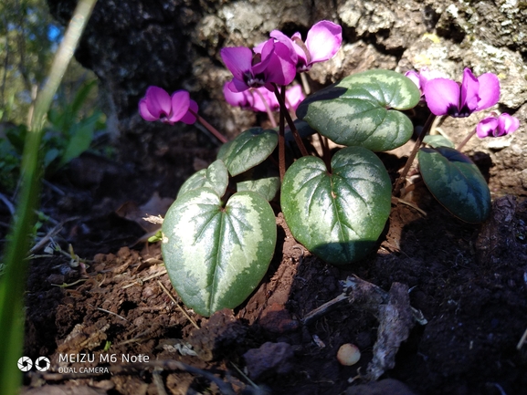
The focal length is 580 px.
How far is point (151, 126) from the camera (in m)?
0.300
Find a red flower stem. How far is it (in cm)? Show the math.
Position in the image: (281, 139)
Opposite edges: (282, 87), (282, 181)
Apparent size = 181 - 87 = 94 px
Real size: about 3.3 cm
Depth = focal length * real size / apparent size = 580 * 3.3 / 94 = 20.4 cm
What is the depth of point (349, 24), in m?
0.238
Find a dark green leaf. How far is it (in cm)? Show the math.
Position in the image: (363, 109)
Opposite edges: (298, 115), (418, 101)
Apparent size = sqrt((418 - 298)^2 + (115 - 101)^2) = 121 px
Real size: about 4.3 cm
Depth = focal length * real size / apparent size = 580 * 4.3 / 121 = 20.6 cm
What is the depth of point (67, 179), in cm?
31.2
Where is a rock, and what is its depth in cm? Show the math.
Position in the image: (268, 360)
Opposite edges: (247, 367), (293, 353)
Apparent size = sqrt((293 - 247)^2 + (367 - 353)^2) = 48 px
Real size: about 1.4 cm
Depth = focal length * real size / apparent size = 580 * 1.4 / 48 = 16.9 cm
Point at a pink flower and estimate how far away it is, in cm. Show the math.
Position in the image: (260, 97)
Opposite edges: (225, 97), (303, 98)
Apparent size = sqrt((303 - 225)^2 + (98 - 97)^2) = 78 px
Real size: about 3.3 cm
Depth = focal length * real size / apparent size = 580 * 3.3 / 78 = 24.5 cm
